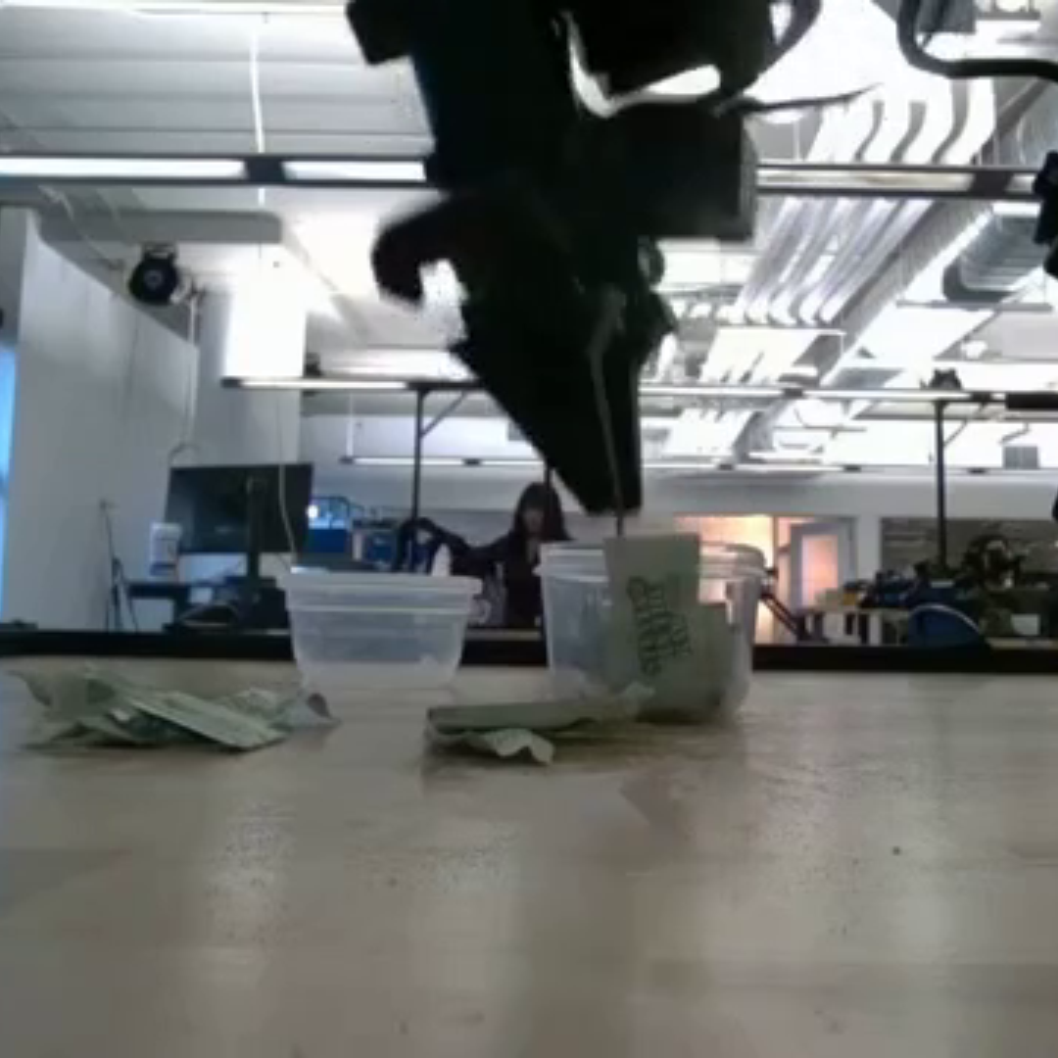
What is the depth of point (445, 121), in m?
0.351
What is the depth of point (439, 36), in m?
0.346
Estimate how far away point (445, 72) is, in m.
0.346
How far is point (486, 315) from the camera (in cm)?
31.9
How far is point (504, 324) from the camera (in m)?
0.315
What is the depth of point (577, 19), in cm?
35.8
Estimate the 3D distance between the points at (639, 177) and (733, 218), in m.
0.038
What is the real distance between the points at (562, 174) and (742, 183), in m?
0.062
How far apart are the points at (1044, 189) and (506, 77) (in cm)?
20.0
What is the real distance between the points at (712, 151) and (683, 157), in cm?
1.0
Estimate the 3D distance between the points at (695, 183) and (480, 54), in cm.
9.2
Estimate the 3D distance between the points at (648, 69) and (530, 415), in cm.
14.3
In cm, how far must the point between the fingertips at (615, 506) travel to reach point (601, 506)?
2.1
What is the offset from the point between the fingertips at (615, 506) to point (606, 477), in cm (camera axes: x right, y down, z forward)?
-0.4, -1.0, -2.3
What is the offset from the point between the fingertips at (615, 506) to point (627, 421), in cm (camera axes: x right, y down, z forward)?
0.5, -3.4, 1.7
